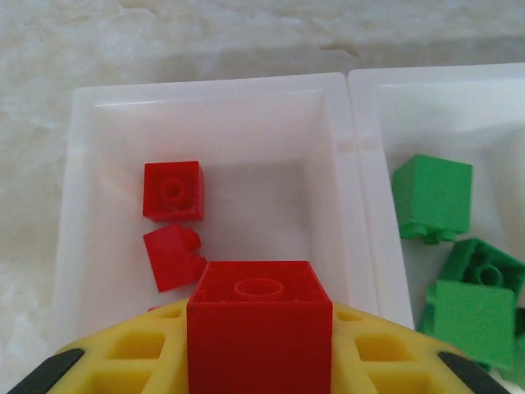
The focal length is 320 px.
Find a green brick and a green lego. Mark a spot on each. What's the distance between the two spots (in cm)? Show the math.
Green brick: at (474, 315), depth ≈ 14.2 cm
Green lego: at (431, 186), depth ≈ 17.2 cm
Offset in the image plane ≈ 5.9 cm
Depth offset = 17.2 - 14.2 = 3.0 cm
Straight-line distance = √(offset in the image plane² + depth offset²) = √(5.9² + 3.0²) = 6.6 cm
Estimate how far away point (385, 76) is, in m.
0.139
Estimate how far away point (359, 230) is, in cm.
12.4
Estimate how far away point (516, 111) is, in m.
0.162
